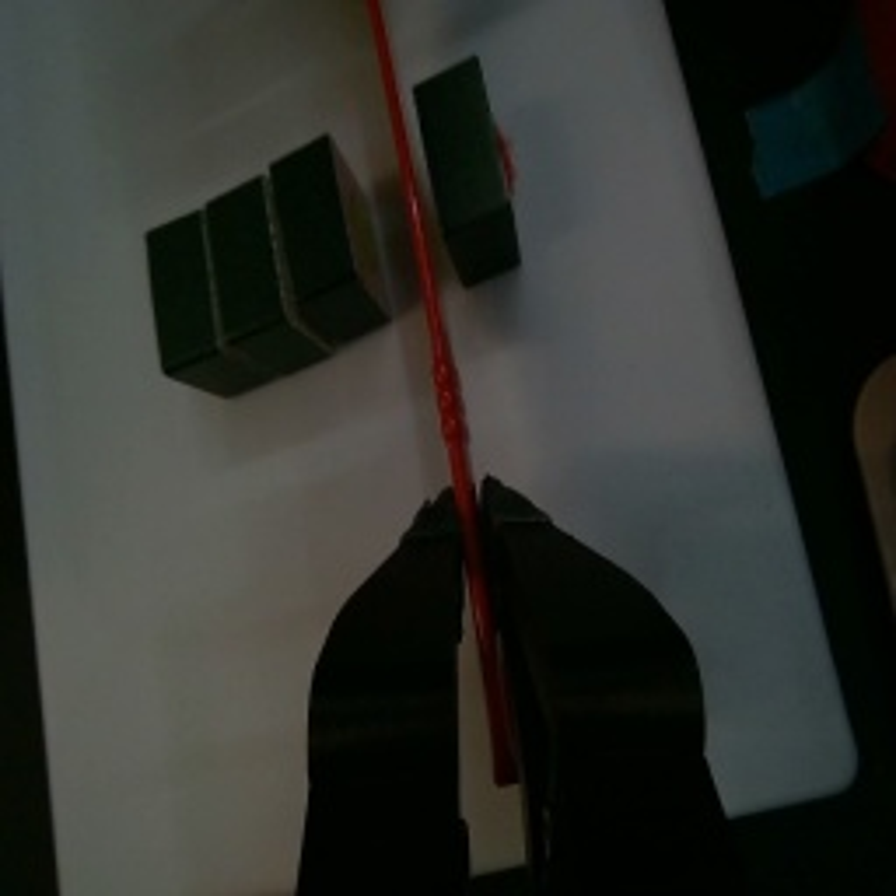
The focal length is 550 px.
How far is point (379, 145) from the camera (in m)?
0.200
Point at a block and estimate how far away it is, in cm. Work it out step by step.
Pixel: (467, 176)
Edge pixels: (430, 180), (502, 165)
Size in the image = sqrt((502 - 430)^2 + (180 - 165)^2) = 74 px
True size: about 2.0 cm
Distance = focal length * true size / size in the image = 550 * 2.0 / 74 = 14.9 cm
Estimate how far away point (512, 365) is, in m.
0.182
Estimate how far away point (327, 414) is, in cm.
19.5
